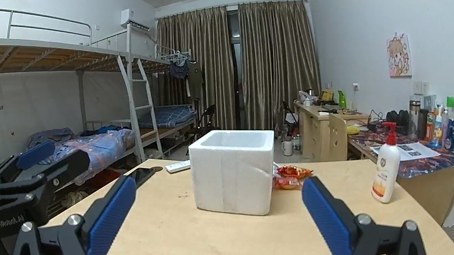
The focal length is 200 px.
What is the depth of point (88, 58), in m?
1.701
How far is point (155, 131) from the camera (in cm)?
222.4
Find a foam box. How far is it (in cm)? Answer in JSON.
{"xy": [233, 171], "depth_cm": 40.0}
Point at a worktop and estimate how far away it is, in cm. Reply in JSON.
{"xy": [218, 249], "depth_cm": 30.7}
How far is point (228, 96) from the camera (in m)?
3.961
